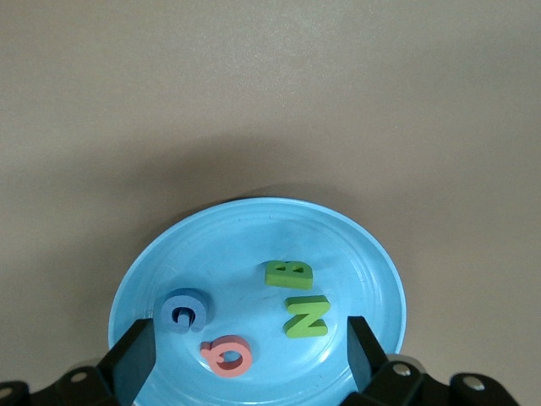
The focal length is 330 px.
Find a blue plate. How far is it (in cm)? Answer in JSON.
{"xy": [215, 253], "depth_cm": 21.8}
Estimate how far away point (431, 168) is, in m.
0.224
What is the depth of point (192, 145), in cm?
20.1
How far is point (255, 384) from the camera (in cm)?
25.3
